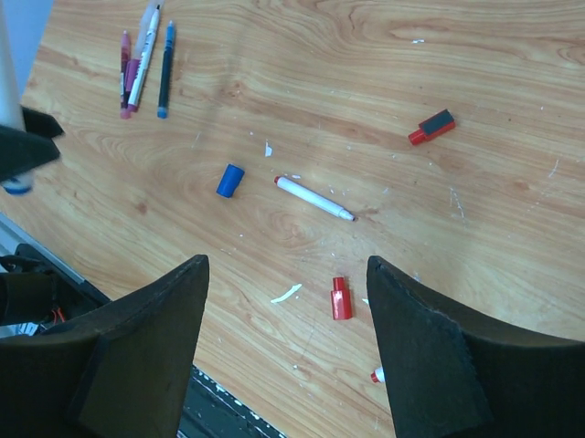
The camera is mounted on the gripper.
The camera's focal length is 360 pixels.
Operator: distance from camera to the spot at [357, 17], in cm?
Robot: 31.9 centimetres
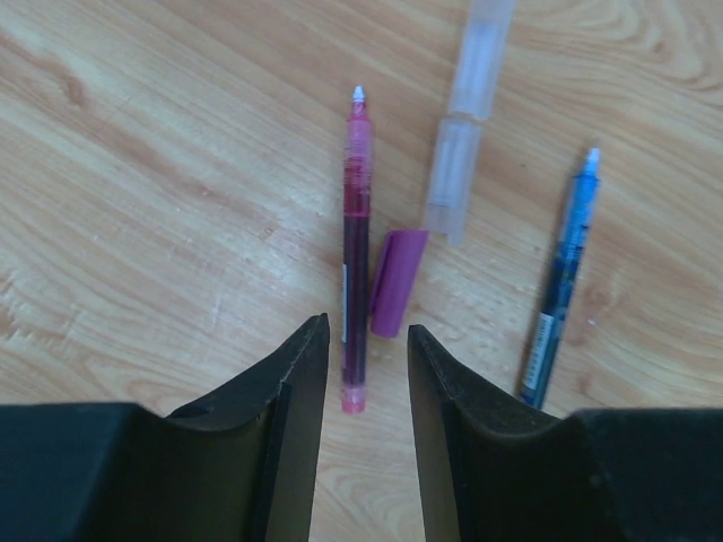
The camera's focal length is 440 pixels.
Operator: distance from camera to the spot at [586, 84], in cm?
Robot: 15.9 centimetres
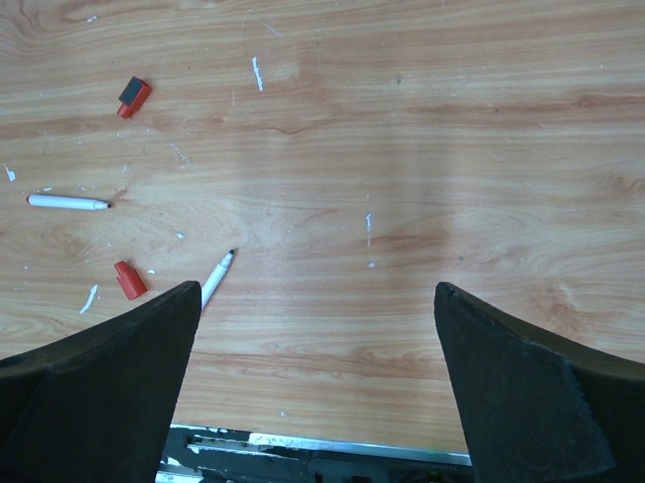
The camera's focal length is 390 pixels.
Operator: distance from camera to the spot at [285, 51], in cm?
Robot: 29.6 centimetres
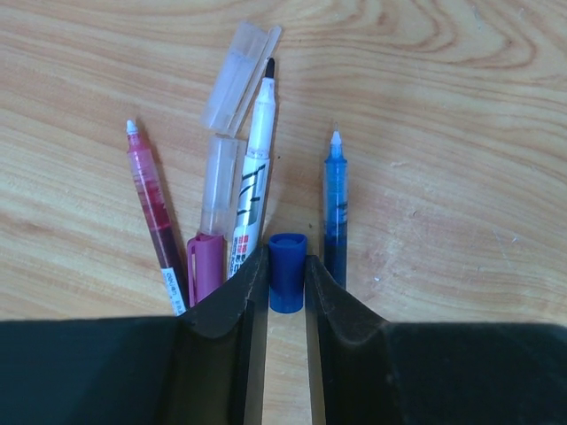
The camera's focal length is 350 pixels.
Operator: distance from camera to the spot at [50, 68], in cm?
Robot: 13.8 centimetres
